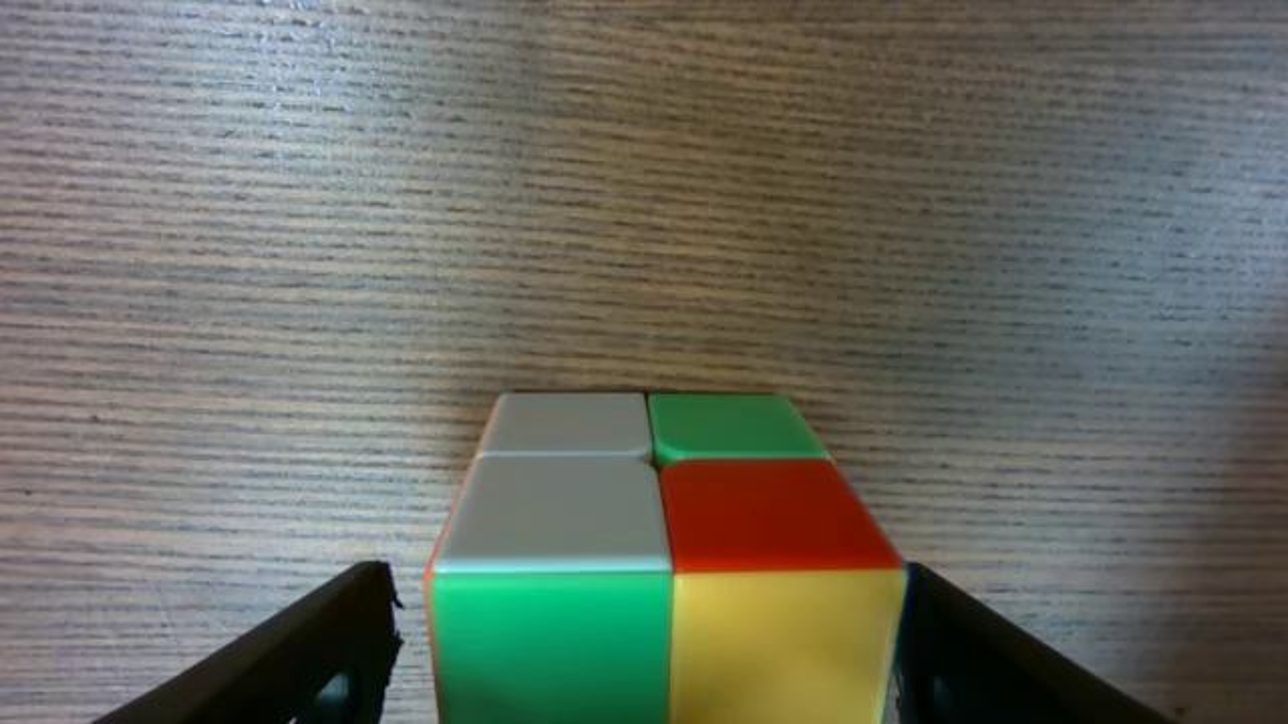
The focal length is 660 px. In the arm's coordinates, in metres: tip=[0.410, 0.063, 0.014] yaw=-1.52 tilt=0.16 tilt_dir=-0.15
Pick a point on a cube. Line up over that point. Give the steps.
Cube: at (709, 425)
Spot straight below the gripper: (636, 507)
Gap right in the picture ≈ 0.011 m
Gap up in the picture ≈ 0.022 m
Picture right, in the arm's axes = (cos(yaw), sin(yaw)) = (cos(-1.52), sin(-1.52)) = (0.051, -0.999)
Picture up, in the arm's axes = (-sin(yaw), cos(yaw)) = (0.999, 0.051)
Move = gap right * picture right + gap up * picture up = 0.011 * (0.051, -0.999) + 0.022 * (0.999, 0.051) = (0.023, -0.010) m
Goal = tip + move = (0.410, 0.063) + (0.023, -0.010) = (0.433, 0.053) m
Length of the move = sqrt(0.023^2 + (-0.010)^2) = 0.025 m
Lined up to begin with (within 0.02 m)? 0.025 >= 0.02, so no
